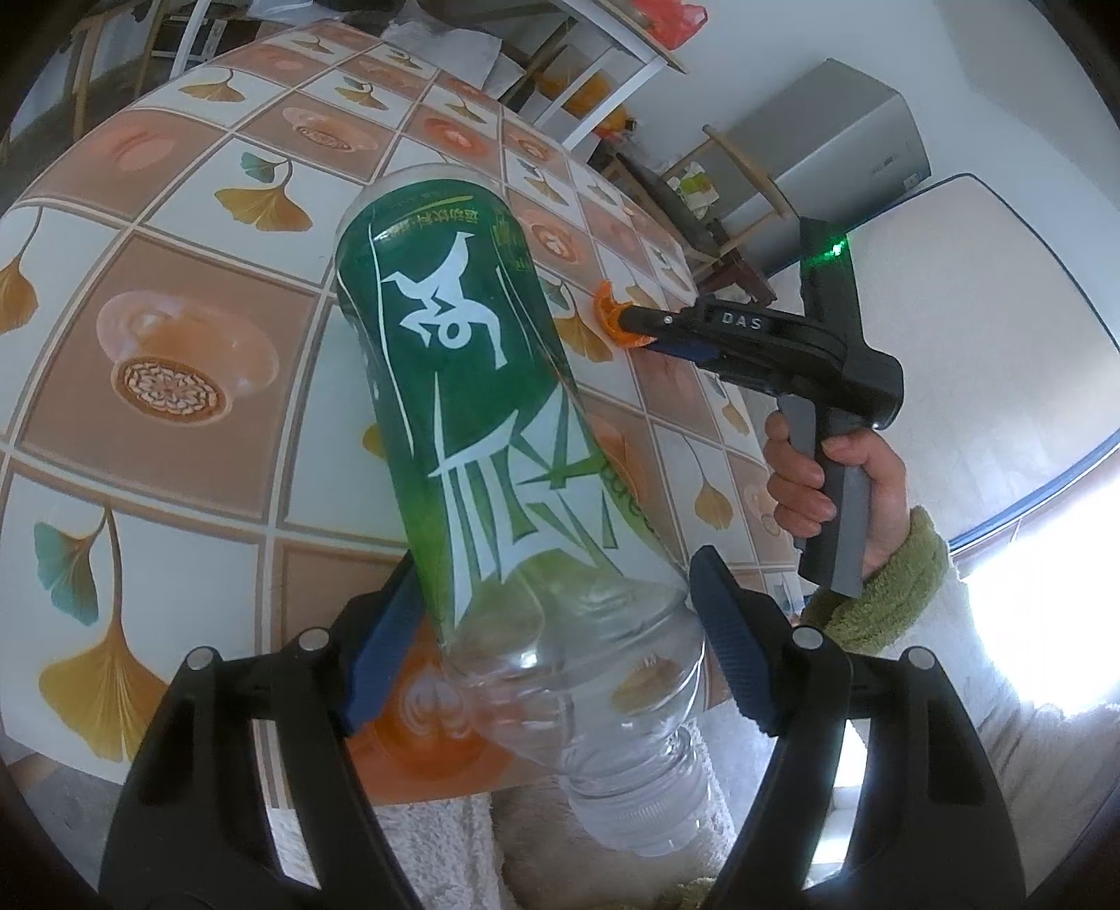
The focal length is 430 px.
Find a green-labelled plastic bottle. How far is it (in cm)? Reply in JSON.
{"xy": [569, 633], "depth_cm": 9.3}
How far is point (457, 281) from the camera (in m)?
0.109
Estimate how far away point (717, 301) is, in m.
0.200
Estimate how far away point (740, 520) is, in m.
0.287
